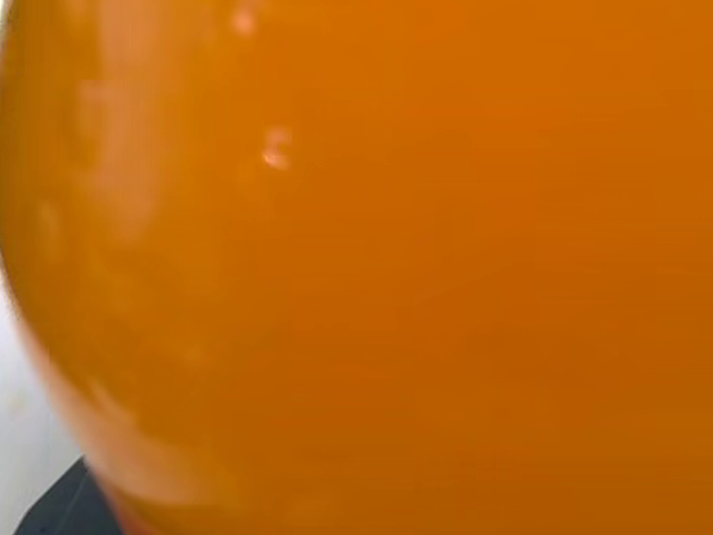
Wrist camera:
Operator: Straight-line distance, the bottle near (509, 257) to the spot at pixel (512, 38)? [inches] Digits only.
Robot: 0.9
Operator: Measure how far the spot at pixel (243, 213) and the spot at pixel (653, 340) are from each other. [inches] Digits only.
Robot: 1.7
Operator: Are the camera and the bottle near (509, 257) separated by more than 2 inches? Return a boolean.
Robot: true
Operator: For this image, determine the depth of the spot at pixel (512, 38). [inches] Digits only.
Robot: 3.0
Operator: Give me the depth of the spot at pixel (507, 122). [inches] Digits only.
Robot: 2.9
Operator: How far is the spot at pixel (224, 327) from the spot at pixel (674, 274)? [inches] Digits only.
Robot: 1.7
